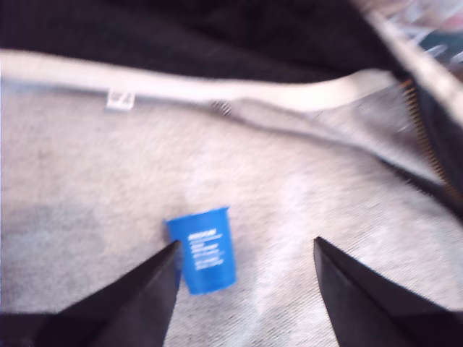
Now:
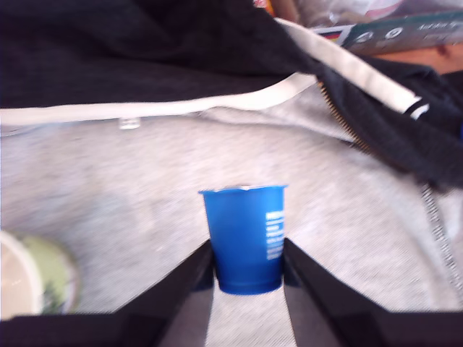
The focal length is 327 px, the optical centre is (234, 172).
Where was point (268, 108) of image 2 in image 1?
[317, 110]
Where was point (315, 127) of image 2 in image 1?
[373, 147]
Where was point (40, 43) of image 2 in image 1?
out of view
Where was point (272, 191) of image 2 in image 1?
moved
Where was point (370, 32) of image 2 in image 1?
[444, 46]
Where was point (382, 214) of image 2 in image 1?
[441, 278]
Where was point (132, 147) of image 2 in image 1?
[117, 136]
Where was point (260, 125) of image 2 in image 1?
[294, 137]
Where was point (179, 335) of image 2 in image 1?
on the gripper
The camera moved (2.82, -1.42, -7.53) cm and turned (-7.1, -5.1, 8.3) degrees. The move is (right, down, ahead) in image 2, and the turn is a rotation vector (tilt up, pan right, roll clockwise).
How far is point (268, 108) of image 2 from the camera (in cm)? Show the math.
In image 1: (317, 110)
Lens distortion: small
With the camera's turn undone = (317, 110) rotated by (7.1, 5.1, -8.3) degrees = (339, 50)
Parallax in x = 339 - 268 = 71 px
Pixels from centre = 339 - 234 = 105 px
Depth = (focal length * move right - pixels from centre * move ahead) / parallax = (327 * 2.82 - 105 * (-7.53)) / 71 = (922.14 - (-790.65)) / 71 = 1712.79 / 71 = 24.1 cm
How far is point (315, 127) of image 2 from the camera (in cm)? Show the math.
In image 1: (373, 147)
Lens distortion: small
With the camera's turn undone = (373, 147) rotated by (7.1, 5.1, -8.3) degrees = (404, 80)
Parallax in x = 404 - 315 = 89 px
Pixels from centre = 404 - 234 = 170 px
Depth = (focal length * move right - pixels from centre * move ahead) / parallax = (327 * 2.82 - 170 * (-7.53)) / 89 = (922.14 - (-1280.1)) / 89 = 2202.24 / 89 = 24.7 cm
